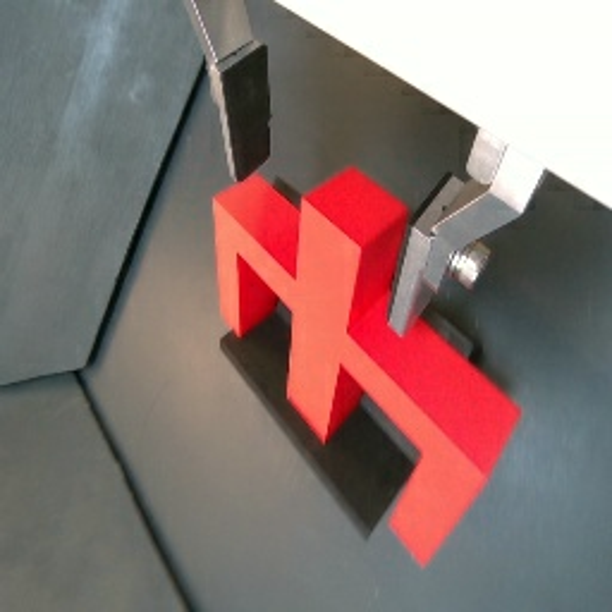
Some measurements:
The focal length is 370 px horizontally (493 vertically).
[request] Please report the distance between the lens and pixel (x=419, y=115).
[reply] 216 millimeters.
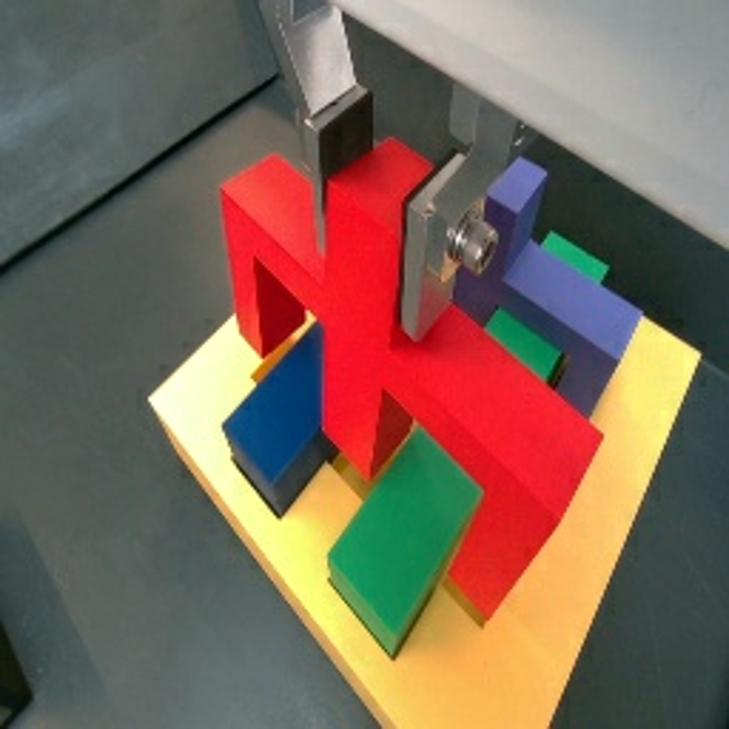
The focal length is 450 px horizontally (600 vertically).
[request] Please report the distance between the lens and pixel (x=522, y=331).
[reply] 236 millimeters.
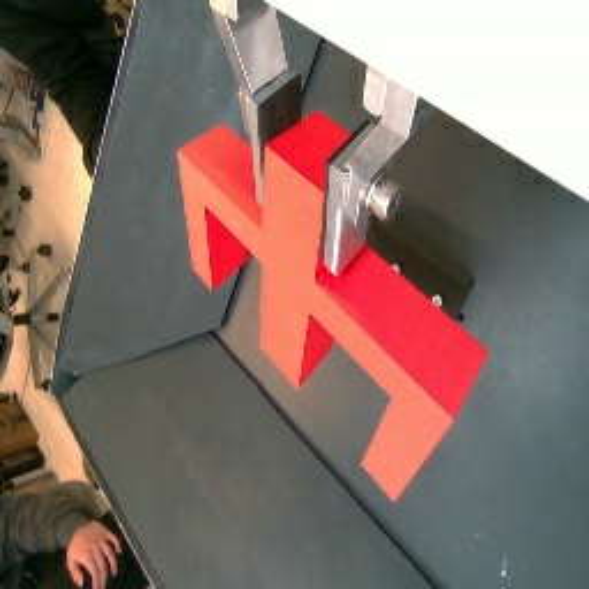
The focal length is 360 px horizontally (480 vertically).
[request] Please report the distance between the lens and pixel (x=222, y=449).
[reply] 461 millimeters.
